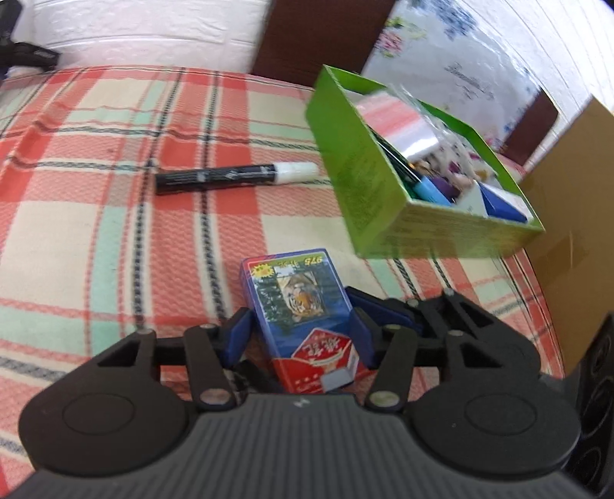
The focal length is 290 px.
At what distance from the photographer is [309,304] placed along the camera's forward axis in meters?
0.150

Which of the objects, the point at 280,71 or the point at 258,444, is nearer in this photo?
the point at 258,444

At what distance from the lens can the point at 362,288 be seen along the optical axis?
7.96 inches

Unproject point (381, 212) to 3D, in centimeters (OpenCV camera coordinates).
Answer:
(5.6, -2.4, 19.1)

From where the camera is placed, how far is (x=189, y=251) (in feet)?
0.569

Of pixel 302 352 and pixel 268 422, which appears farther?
pixel 302 352

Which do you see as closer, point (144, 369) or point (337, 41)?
point (144, 369)

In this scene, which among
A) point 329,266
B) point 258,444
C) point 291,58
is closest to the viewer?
point 258,444

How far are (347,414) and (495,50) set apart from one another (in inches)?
25.06

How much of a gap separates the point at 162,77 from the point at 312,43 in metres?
0.216

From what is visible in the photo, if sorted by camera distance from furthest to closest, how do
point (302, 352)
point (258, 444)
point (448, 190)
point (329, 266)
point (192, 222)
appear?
point (448, 190)
point (192, 222)
point (329, 266)
point (302, 352)
point (258, 444)

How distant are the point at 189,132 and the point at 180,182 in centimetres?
8.0

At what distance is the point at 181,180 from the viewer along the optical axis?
0.616 feet

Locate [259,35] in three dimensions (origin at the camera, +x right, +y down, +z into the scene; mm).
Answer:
(-56, -303, 324)

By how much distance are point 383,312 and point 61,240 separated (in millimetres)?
210

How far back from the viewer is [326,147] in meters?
0.267

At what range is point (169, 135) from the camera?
22.4cm

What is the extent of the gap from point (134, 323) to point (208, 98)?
25.7 centimetres

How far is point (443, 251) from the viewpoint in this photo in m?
0.244

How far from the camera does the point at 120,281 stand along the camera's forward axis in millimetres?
145

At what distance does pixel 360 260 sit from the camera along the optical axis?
0.217 meters

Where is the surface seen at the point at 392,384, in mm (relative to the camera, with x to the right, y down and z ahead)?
(24, 35, 65)

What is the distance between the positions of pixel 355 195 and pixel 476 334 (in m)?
0.137
